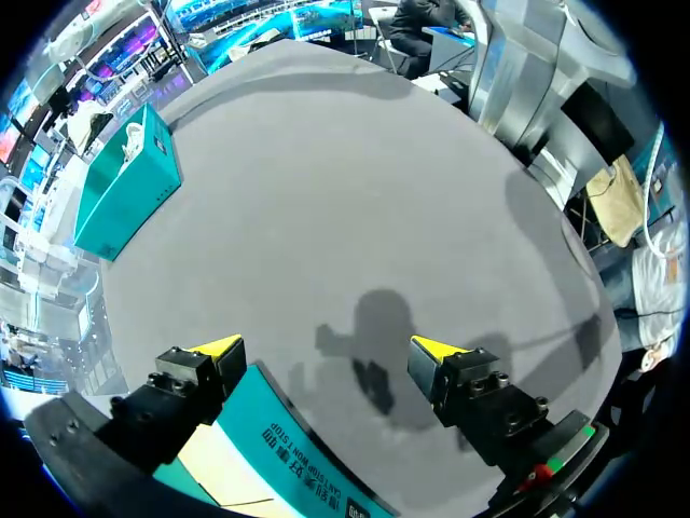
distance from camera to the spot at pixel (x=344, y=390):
263 mm.
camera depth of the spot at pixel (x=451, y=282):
289 mm.
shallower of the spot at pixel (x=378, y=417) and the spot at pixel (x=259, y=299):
The spot at pixel (x=378, y=417).
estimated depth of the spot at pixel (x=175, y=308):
320 mm.
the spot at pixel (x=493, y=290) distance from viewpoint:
276 mm.
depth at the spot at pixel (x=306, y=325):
293 mm.
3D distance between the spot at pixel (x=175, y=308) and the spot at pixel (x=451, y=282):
447 mm.
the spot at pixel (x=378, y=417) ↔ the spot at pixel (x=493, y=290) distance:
239 mm.
